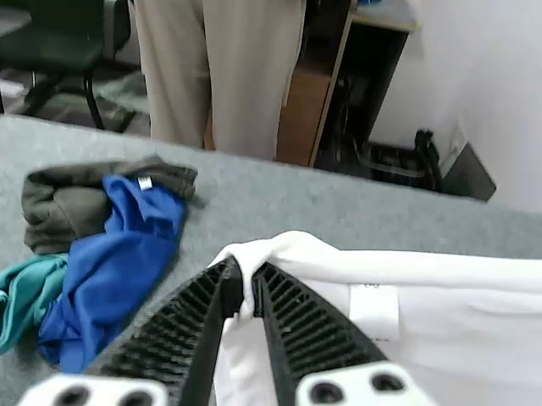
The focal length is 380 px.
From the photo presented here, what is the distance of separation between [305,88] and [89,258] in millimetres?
939

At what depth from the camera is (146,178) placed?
47.6 centimetres

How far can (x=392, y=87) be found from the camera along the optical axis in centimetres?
146.5

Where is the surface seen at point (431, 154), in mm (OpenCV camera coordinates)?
(626, -162, 1416)

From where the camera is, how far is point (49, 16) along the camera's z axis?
1.53 meters

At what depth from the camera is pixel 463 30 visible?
1150mm

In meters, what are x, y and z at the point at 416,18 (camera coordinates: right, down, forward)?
(0.528, -0.612, 1.313)

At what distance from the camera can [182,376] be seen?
0.261ft

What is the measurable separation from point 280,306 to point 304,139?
48.11 inches

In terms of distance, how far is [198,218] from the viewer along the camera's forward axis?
512 mm

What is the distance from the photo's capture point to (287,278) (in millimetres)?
115

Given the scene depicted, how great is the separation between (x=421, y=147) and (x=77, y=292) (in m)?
1.37

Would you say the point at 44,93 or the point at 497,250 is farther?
the point at 44,93

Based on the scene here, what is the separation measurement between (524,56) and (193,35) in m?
0.80

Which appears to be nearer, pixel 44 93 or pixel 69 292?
pixel 69 292

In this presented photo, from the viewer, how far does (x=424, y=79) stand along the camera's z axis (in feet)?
4.45

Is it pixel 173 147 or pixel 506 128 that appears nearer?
pixel 173 147
